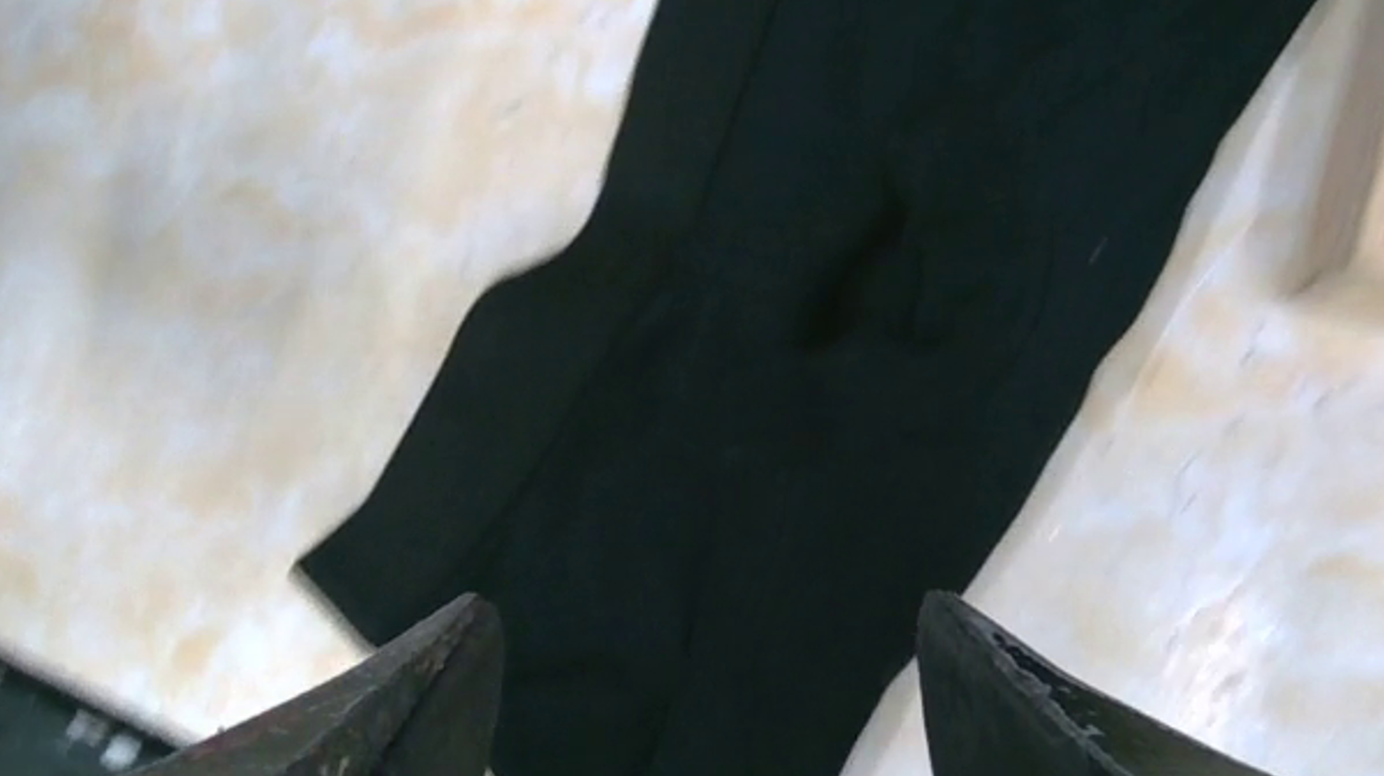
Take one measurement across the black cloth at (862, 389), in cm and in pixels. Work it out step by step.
True size ≈ 14.7 cm
Opposite edges: (589, 224), (1028, 489)
Apparent size = √((1028 - 589)² + (489 - 224)²) = 513 px
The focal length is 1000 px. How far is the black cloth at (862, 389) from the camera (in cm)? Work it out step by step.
Distance = focal length × true size / apparent size = 1000 × 14.7 / 513 = 28.7 cm
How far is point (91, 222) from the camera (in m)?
0.344
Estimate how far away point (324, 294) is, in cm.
32.3
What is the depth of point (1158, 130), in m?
0.255
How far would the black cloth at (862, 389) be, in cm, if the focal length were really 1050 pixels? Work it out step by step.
Distance = focal length × true size / apparent size = 1050 × 14.7 / 513 = 30.1 cm
